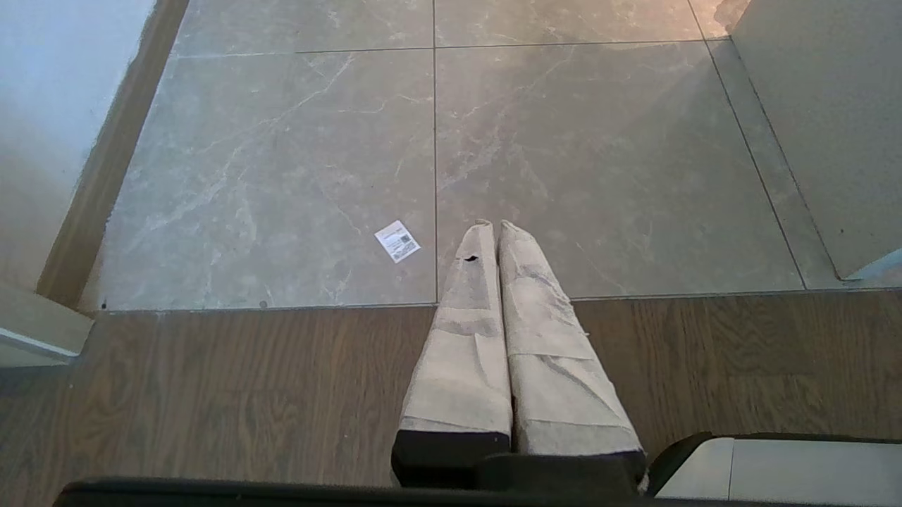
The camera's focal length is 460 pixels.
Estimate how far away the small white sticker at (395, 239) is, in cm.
88.3
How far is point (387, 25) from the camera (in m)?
1.10
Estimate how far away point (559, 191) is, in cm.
87.0
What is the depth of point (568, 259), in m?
0.80
